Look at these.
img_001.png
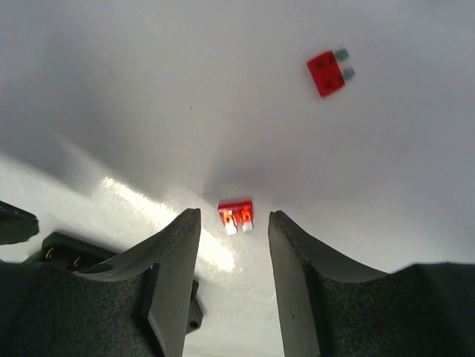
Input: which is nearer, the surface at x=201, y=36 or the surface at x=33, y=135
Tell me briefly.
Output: That's the surface at x=201, y=36.
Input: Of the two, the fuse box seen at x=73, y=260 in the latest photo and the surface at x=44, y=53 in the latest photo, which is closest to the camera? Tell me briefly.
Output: The surface at x=44, y=53 in the latest photo is closer to the camera.
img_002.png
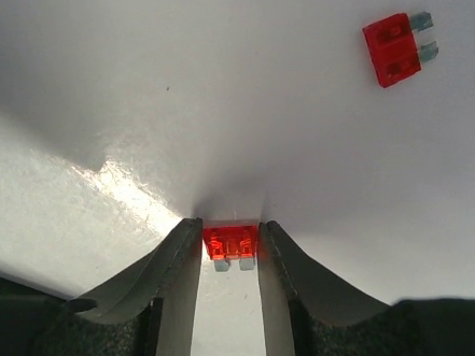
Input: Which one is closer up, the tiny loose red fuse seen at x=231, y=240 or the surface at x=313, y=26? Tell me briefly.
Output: The surface at x=313, y=26, it seems.
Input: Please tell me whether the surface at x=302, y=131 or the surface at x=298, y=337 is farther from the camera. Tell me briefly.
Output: The surface at x=302, y=131 is the more distant one.
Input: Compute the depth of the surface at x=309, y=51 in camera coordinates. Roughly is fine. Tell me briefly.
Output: About 0.13 m from the camera.
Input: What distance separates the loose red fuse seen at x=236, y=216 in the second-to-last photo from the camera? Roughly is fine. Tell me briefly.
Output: The depth is 0.16 m.
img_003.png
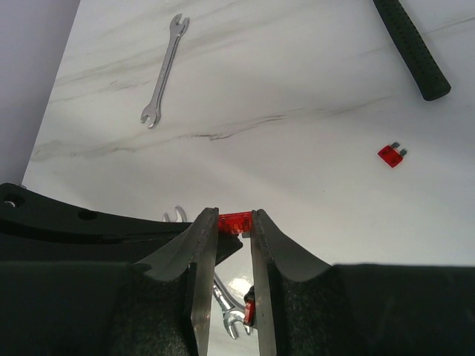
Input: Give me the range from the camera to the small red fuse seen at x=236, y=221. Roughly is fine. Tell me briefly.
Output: I'd say 0.15 m.
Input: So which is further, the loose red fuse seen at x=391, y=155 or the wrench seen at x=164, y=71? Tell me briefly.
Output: It's the wrench.
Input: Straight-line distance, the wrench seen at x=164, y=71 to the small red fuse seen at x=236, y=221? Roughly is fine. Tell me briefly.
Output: ~0.33 m
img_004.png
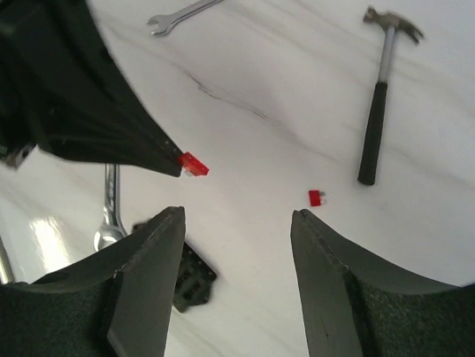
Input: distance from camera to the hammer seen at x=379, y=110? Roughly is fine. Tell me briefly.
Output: Around 0.42 m.
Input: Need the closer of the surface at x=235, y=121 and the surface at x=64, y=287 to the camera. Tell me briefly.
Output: It looks like the surface at x=64, y=287 is nearer.
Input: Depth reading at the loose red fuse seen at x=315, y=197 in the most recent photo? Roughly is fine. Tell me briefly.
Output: Roughly 0.40 m from the viewpoint.
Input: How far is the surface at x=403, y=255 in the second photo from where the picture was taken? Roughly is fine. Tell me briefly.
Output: Somewhere near 0.16 m.
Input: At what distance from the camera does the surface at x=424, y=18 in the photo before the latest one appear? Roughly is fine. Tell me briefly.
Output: I'd estimate 0.26 m.
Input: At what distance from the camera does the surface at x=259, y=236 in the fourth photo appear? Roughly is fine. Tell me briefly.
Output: Roughly 0.39 m from the viewpoint.
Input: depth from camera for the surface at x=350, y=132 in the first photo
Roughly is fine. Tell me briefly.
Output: 0.15 m.
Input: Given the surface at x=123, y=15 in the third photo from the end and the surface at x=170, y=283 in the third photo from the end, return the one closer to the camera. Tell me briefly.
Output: I'd say the surface at x=170, y=283 in the third photo from the end.
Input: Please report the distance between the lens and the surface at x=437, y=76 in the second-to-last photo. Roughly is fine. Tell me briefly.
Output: I'd say 0.24 m.
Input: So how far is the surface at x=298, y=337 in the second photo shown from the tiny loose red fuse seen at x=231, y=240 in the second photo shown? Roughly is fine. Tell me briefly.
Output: 0.09 m
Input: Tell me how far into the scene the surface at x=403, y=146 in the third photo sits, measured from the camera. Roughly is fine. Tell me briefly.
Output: Its depth is about 0.26 m.
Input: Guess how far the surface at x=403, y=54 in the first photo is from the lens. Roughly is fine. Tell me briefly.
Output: Depth: 0.14 m.
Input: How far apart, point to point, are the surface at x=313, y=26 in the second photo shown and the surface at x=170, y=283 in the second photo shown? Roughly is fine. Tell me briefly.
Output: Estimated: 0.08 m.
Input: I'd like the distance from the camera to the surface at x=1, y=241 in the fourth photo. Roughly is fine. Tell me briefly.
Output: The surface at x=1, y=241 in the fourth photo sits about 0.39 m away.
